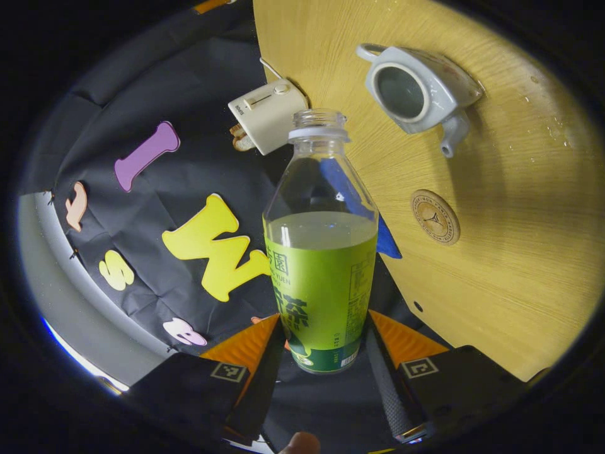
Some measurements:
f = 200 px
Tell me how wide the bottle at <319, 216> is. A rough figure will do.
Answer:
About 5 centimetres
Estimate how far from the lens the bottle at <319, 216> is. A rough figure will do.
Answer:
About 8 centimetres
